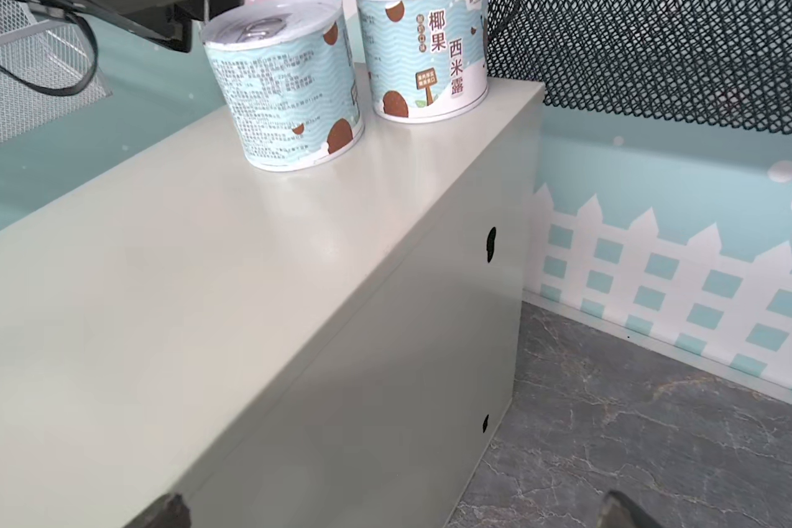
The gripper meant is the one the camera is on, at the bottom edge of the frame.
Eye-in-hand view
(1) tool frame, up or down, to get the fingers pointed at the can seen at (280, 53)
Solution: up
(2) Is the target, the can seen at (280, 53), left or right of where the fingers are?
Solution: left
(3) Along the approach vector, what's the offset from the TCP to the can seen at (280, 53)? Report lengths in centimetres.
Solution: 15.6 centimetres
